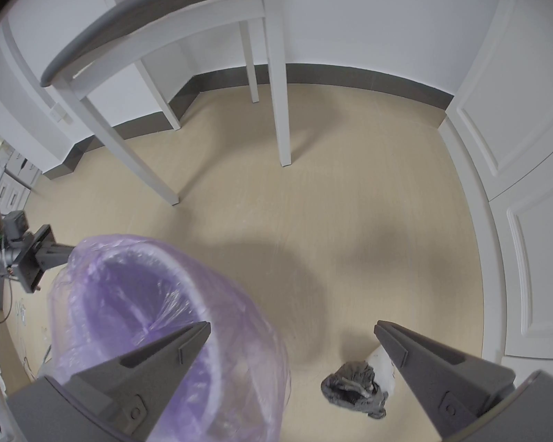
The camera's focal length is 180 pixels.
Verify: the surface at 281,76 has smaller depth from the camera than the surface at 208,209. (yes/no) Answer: Yes.
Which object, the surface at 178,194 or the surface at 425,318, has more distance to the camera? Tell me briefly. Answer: I'd go with the surface at 178,194.
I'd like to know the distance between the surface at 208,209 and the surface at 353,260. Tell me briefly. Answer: Estimated: 0.376 meters.
